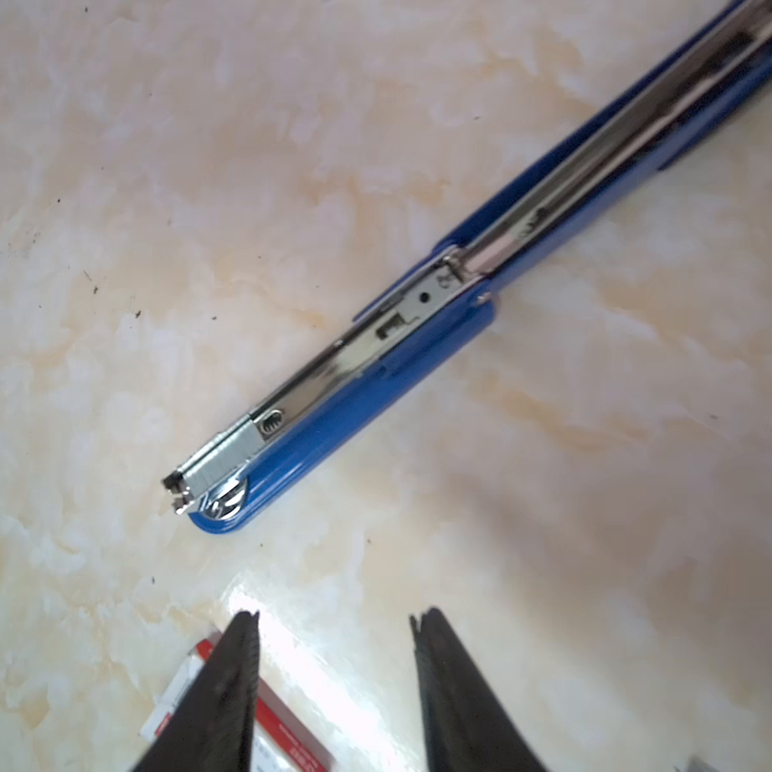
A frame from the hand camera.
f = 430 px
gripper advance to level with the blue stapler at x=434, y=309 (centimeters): 9
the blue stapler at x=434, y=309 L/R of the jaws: right
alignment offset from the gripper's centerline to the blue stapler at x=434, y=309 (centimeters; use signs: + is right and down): [4, -4]
